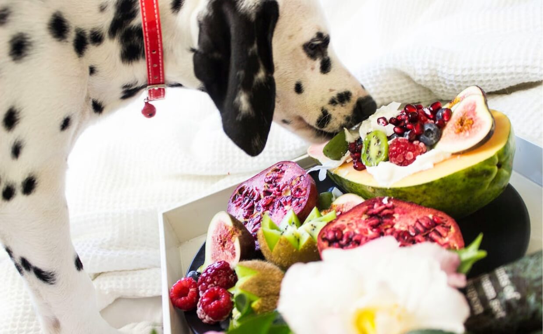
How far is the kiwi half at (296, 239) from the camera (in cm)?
58.9
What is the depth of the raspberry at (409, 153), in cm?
60.4
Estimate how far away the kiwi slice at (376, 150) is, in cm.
62.4
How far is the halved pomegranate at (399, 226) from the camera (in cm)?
53.7
